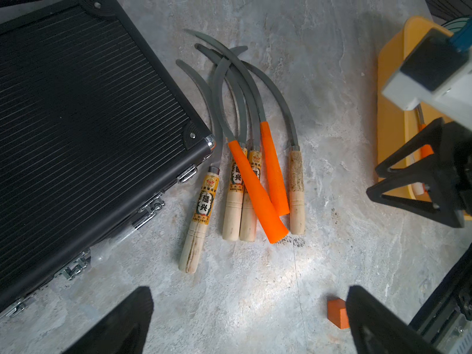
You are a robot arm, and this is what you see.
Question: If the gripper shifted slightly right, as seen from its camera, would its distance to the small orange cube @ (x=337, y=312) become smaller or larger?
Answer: smaller

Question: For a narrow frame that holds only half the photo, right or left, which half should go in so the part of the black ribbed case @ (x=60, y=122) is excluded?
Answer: right

